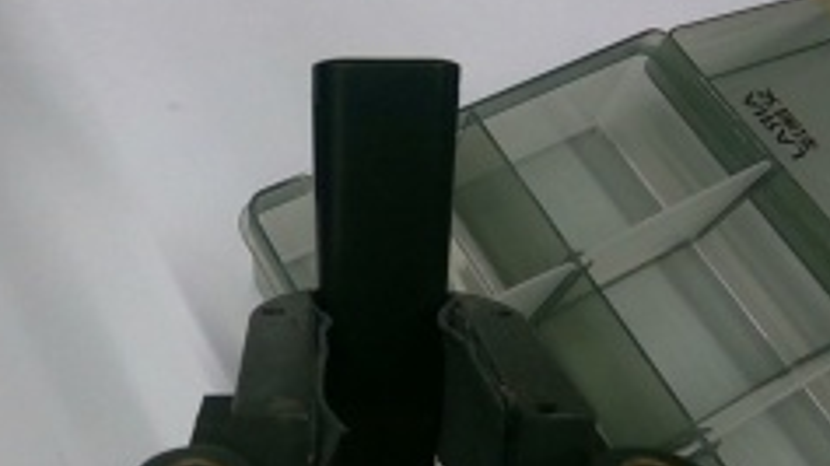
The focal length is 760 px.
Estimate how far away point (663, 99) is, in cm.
22.3
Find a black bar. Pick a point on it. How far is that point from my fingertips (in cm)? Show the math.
Where the fingertips would meet: at (377, 355), depth ≈ 11.2 cm
Black bar: at (383, 99), depth ≈ 8.4 cm
Ahead = object depth − fingertip depth = 8.4 − 11.2 = -2.8 cm
Right of the fingertips ≈ -0.2 cm
Down from the fingertips ≈ -3.0 cm
Distance = √(ahead² + right² + down²) = √((-2.8)² + (-0.2)² + (-3.0)²) = 4.1 cm
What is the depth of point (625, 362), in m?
0.178
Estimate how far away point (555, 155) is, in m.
0.240
